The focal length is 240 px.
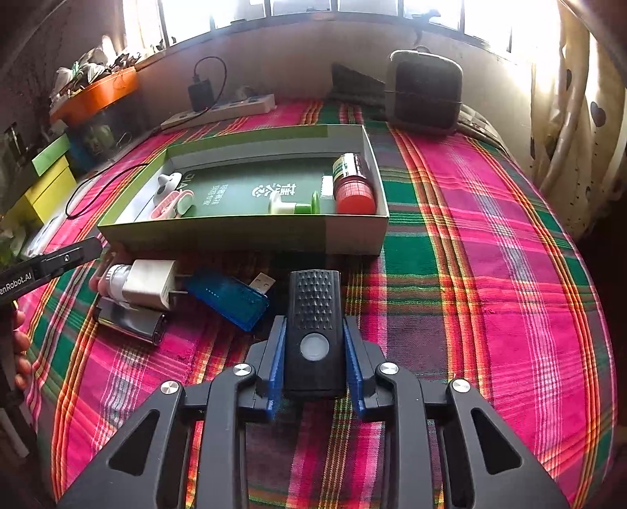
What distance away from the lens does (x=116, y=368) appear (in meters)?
0.113

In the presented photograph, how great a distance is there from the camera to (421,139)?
0.963 ft

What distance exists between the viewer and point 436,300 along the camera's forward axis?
13.6 cm

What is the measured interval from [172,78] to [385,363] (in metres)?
0.716

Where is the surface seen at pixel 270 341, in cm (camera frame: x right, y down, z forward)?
(-1.7, 3.2, 9.6)

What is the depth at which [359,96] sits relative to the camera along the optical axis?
0.405m

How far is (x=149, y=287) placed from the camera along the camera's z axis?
13.1 centimetres

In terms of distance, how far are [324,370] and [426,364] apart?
0.060m

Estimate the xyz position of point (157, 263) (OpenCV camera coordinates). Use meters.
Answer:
(-0.107, 0.000, 0.143)

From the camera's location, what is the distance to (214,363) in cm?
12.0

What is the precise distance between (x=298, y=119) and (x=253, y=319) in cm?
35.7

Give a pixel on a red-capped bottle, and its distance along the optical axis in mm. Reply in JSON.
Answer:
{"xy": [352, 183], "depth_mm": 164}

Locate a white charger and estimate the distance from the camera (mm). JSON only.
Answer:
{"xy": [151, 283], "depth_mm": 133}

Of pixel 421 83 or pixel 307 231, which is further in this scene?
pixel 421 83

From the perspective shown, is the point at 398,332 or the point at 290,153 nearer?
the point at 398,332

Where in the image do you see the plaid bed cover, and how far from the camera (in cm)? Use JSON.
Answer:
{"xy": [490, 274], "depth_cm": 14.4}

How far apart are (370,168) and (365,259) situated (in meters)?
0.083

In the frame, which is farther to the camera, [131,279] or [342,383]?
[131,279]

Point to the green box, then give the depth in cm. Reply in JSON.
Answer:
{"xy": [242, 235], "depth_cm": 15.3}

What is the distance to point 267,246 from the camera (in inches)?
6.33

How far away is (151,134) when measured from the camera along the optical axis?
1.450ft

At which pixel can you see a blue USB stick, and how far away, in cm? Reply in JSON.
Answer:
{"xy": [227, 297], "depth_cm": 13.1}
